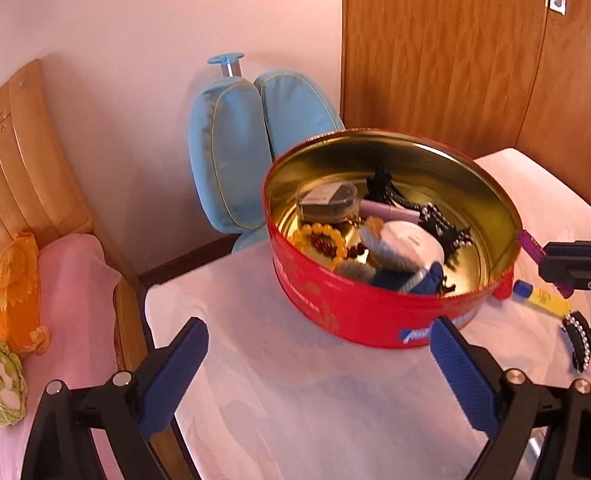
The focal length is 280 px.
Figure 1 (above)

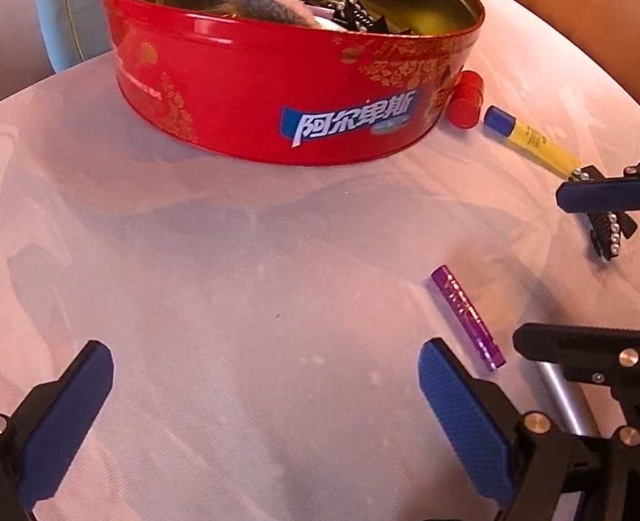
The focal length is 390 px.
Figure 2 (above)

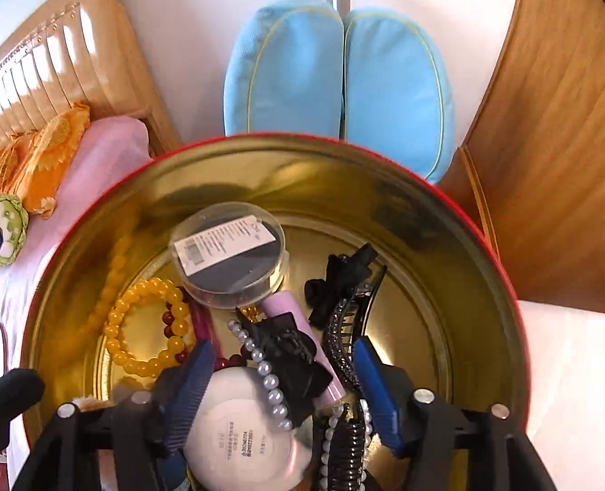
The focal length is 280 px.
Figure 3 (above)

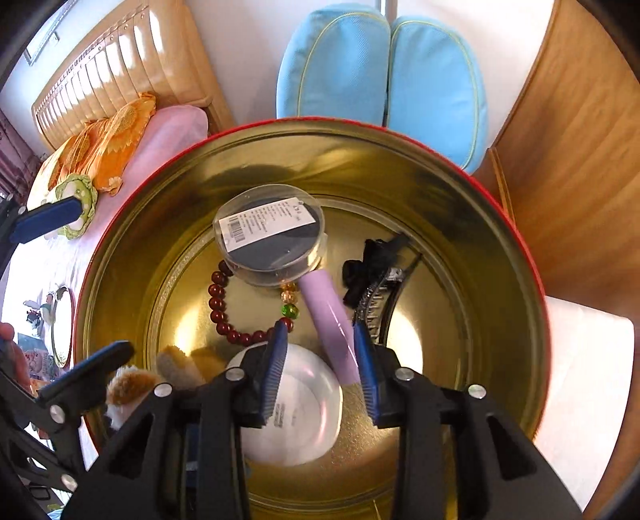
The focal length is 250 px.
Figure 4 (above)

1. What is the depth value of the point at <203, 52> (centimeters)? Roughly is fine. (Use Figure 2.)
About 15 centimeters.
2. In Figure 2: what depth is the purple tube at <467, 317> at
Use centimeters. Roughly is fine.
About 18 centimeters.
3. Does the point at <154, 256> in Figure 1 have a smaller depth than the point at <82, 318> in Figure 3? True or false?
False.
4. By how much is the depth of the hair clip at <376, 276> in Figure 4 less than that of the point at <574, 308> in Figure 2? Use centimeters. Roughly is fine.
5 centimeters.
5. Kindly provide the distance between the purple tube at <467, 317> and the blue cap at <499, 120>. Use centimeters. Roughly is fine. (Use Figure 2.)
About 16 centimeters.
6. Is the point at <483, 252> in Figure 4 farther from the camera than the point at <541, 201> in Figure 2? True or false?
False.
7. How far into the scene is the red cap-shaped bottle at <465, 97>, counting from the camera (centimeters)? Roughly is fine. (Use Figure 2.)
About 24 centimeters.
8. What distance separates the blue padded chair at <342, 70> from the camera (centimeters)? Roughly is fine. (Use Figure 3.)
About 41 centimeters.
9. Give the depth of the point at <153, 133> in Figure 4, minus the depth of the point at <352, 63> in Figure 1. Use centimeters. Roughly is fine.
-32 centimeters.
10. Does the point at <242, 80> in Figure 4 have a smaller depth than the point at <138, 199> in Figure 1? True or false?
True.
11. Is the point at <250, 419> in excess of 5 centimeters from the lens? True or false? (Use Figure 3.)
True.
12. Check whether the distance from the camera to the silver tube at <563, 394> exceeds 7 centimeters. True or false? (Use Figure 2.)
True.
